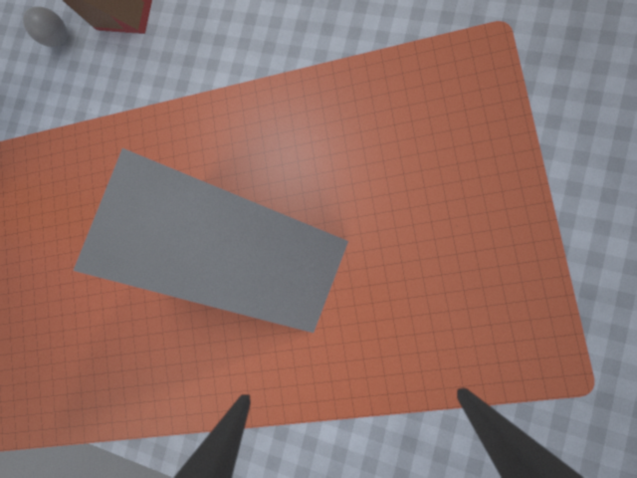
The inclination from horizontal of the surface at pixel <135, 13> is 51°.
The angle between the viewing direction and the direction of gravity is 10°.
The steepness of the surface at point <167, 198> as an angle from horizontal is 34°.
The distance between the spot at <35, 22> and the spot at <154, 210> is 0.258 m.
